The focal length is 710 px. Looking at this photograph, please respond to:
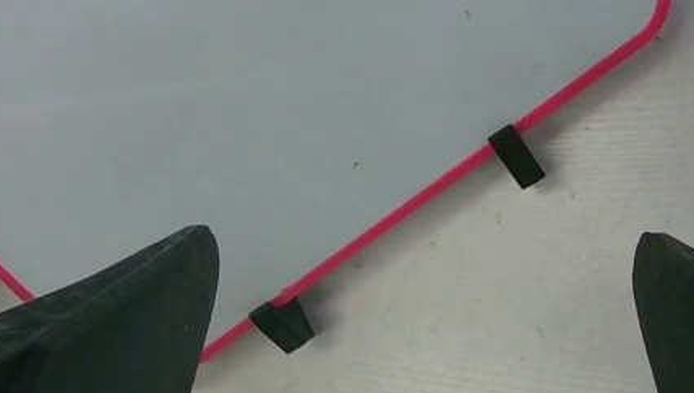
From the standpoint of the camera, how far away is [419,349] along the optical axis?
0.368 m

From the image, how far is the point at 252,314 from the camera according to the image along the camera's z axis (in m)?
0.378

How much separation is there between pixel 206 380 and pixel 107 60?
195 mm

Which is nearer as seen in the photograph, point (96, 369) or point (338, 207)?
point (96, 369)

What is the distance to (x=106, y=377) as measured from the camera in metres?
0.104

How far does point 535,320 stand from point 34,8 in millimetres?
272

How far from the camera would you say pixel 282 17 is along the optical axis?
12.30 inches

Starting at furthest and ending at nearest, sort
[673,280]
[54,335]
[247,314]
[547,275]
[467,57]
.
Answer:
[247,314], [547,275], [467,57], [673,280], [54,335]

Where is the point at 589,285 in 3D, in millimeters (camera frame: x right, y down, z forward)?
(117, 43, 329)

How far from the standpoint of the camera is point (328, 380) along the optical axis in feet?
1.284

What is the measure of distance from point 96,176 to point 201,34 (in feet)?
0.302

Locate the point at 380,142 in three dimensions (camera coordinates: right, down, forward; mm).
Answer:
(17, -26, 331)

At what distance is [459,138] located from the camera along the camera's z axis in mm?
326

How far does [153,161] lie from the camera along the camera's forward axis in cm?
35.2

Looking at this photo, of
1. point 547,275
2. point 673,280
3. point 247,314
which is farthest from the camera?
point 247,314

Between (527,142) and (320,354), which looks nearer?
(527,142)

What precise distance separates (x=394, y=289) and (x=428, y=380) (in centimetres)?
4.9

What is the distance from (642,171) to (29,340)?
0.290m

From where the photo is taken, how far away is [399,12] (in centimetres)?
30.4

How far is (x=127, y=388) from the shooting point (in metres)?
0.111

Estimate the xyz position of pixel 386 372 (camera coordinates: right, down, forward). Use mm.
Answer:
(22, 92, 376)

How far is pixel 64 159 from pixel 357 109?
0.479 feet

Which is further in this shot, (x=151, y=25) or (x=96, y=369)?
(x=151, y=25)
